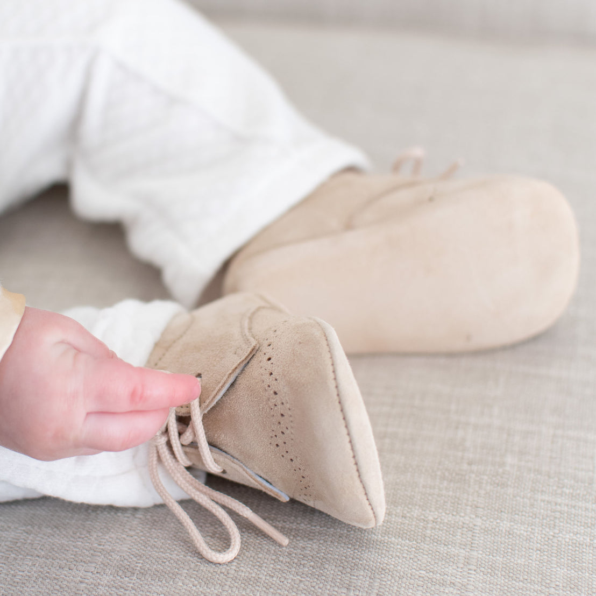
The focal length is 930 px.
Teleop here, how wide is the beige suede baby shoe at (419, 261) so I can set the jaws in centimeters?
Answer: About 6.1 centimetres.
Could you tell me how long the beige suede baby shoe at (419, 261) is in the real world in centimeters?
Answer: I'd say 11.2 centimetres.
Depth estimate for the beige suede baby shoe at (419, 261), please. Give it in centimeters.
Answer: Approximately 29.5 centimetres.
